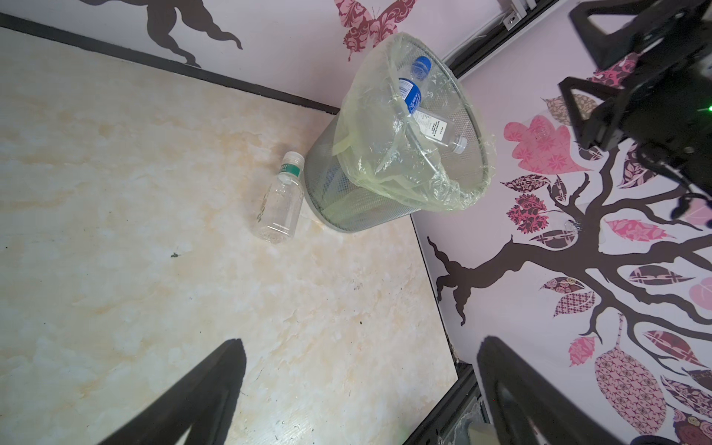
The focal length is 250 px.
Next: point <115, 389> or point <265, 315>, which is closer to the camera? Point <115, 389>.
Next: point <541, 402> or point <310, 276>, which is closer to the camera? Point <541, 402>.
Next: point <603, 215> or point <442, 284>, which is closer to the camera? Point <603, 215>.
